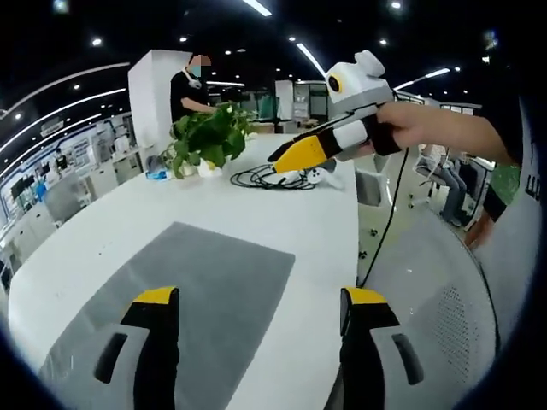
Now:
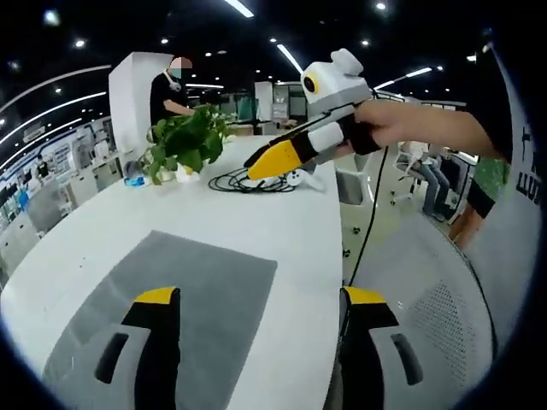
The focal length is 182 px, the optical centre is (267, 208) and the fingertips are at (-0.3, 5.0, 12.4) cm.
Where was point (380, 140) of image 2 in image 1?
[401, 141]
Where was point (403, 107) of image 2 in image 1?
[423, 109]
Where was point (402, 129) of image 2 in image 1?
[421, 131]
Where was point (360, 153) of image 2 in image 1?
[380, 153]
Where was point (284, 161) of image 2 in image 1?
[309, 155]
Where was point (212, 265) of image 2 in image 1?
[231, 257]
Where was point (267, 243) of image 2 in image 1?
[287, 239]
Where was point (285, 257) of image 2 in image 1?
[303, 253]
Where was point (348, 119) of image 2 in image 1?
[371, 118]
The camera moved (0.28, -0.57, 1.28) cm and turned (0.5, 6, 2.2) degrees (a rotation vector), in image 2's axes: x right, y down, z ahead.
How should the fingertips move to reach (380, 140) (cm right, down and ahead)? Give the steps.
Same point in image 1: (401, 141)
Lens distortion: too large to triangulate
Depth ≈ 18.0 cm
Right of the camera ≈ 13.9 cm
Down from the camera ≈ -8.4 cm
Offset = (right, down, depth) − fingertips = (13.9, -8.4, 18.0) − (-0.3, 5.0, 12.4) = (14.2, -13.4, 5.6) cm
Would the fingertips close on that exact spot? no
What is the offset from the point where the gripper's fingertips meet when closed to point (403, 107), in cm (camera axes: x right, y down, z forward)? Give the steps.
Same point in image 1: (423, 109)
Lens distortion: too large to triangulate
Depth ≈ 14.8 cm
Right of the camera ≈ 16.7 cm
Down from the camera ≈ -12.4 cm
Offset = (right, down, depth) − fingertips = (16.7, -12.4, 14.8) − (-0.3, 5.0, 12.4) = (17.0, -17.4, 2.4) cm
Would the fingertips close on that exact spot? no
